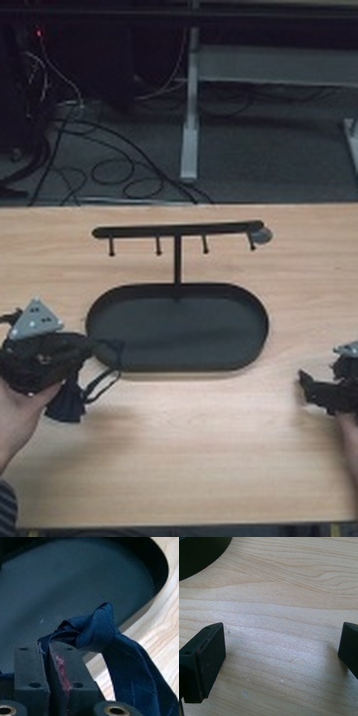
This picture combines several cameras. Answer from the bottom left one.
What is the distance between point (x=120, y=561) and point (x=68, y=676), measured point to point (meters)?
0.292 meters
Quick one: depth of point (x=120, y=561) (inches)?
14.2 inches
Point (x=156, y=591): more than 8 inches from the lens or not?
yes
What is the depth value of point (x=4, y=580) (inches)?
11.6 inches
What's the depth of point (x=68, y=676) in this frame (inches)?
3.4 inches
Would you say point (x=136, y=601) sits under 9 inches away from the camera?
no
